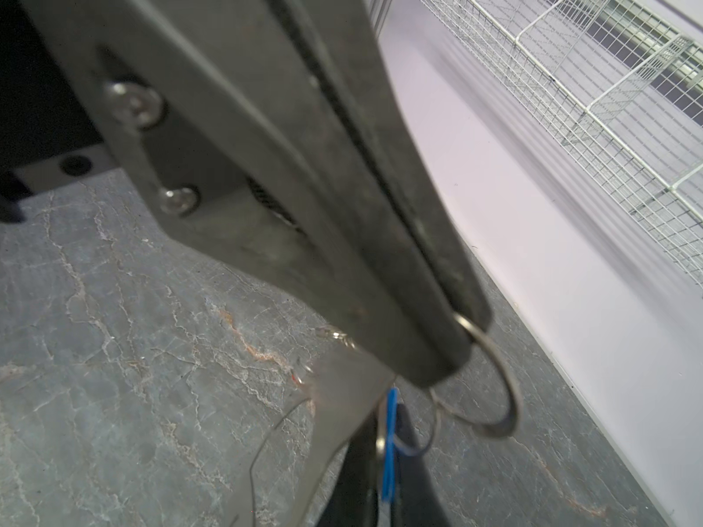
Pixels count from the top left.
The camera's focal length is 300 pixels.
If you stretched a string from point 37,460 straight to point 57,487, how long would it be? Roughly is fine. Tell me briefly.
The actual distance between point 37,460 and point 57,487 is close to 1 inch.
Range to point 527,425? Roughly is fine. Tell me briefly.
The depth of point 527,425 is 16 inches.
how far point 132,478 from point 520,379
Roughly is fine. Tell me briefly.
Going straight from point 132,478 to point 520,379 covers 19 inches.
